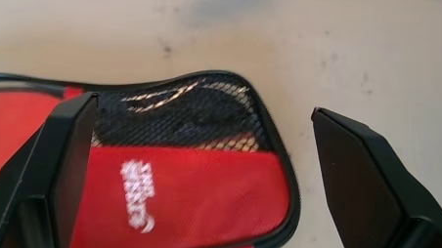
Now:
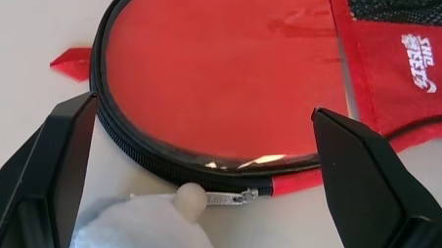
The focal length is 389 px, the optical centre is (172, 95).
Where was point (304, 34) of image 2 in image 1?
hidden
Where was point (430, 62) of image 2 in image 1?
[150, 193]
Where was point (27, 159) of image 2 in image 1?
on the gripper
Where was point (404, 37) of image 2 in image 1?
[123, 166]
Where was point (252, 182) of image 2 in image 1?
out of view
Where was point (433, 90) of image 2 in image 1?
[150, 228]
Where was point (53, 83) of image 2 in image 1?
out of view
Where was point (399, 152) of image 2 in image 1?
out of view
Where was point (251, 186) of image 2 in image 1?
out of view
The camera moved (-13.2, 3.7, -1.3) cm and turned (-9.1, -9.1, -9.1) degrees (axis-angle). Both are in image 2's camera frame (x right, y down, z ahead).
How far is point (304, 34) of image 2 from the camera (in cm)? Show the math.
Match in image 1: hidden, so can't triangulate
Depth ≈ 24.6 cm
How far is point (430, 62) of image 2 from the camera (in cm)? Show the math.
Match in image 1: (150, 193)
Lens distortion: small
Without the rotation = (150, 193) rotated by (9.1, 9.1, 9.1) degrees = (202, 130)
Disparity in x = 202 - 430 = -228 px
Pixels from centre = 202 - 172 = 30 px
Depth = (focal length · move right - pixels from centre · move ahead) / disparity = (389 · (-13.2) - 30 · (-1.3)) / (-228) = (-5134.8 - (-39)) / (-228) = -5095.8 / (-228) = 22.4 cm
